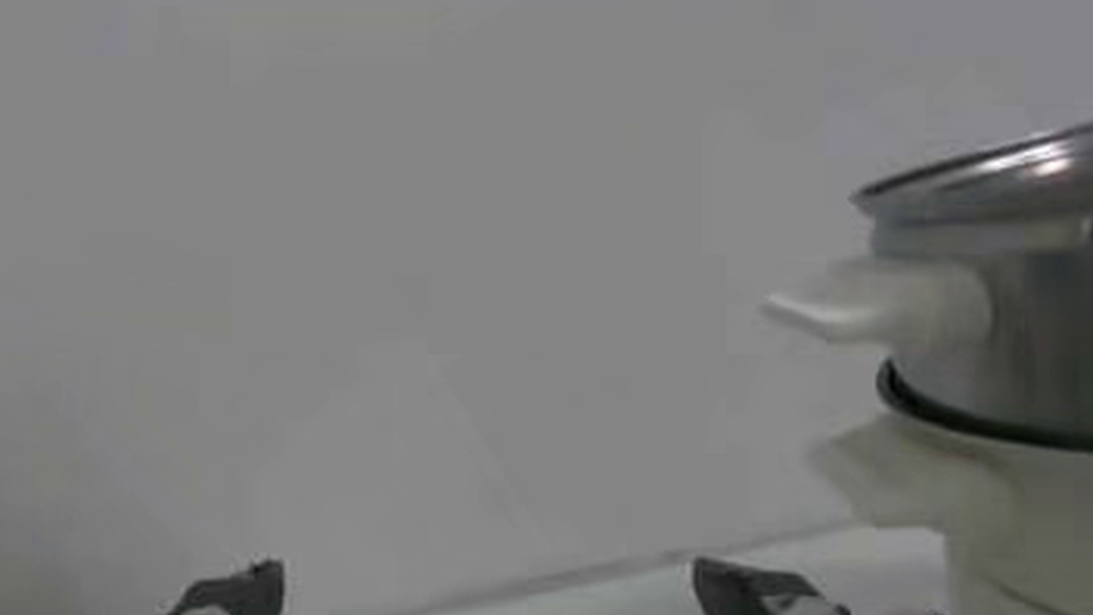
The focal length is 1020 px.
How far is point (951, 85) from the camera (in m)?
0.602
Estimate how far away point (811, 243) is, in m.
0.623
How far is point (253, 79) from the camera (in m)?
0.630
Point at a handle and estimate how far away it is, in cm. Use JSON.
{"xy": [914, 305], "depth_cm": 29.5}
